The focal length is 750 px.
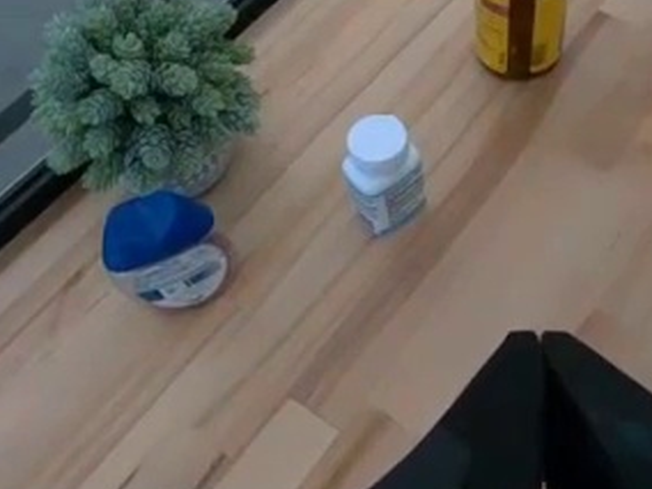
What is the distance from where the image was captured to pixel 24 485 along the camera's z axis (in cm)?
50.7

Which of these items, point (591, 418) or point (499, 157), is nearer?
point (591, 418)

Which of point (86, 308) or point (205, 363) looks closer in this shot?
point (205, 363)

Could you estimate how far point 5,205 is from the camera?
606mm

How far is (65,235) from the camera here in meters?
0.600

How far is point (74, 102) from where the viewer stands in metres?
0.507

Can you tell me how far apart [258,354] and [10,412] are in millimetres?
163

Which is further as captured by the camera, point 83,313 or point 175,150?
point 83,313

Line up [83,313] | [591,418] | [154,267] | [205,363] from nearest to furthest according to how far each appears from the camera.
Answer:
1. [591,418]
2. [154,267]
3. [205,363]
4. [83,313]

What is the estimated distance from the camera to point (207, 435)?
500mm

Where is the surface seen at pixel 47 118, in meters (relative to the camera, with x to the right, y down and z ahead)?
(-0.177, -0.082, 0.527)

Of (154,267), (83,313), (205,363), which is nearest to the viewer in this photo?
(154,267)

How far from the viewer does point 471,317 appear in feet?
1.652

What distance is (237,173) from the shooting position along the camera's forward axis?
0.601 meters

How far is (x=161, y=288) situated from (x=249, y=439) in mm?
113

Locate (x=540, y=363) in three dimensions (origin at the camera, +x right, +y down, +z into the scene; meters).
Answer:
(0.026, 0.015, 0.089)

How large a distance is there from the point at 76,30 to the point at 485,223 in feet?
0.974

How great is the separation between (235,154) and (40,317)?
181mm

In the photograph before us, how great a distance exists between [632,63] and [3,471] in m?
0.546

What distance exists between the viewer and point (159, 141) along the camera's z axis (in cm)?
50.1

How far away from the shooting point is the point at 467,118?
0.589 meters

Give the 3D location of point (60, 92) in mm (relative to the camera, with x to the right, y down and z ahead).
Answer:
(-163, -96, 510)

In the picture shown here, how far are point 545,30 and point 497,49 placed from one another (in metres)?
0.043
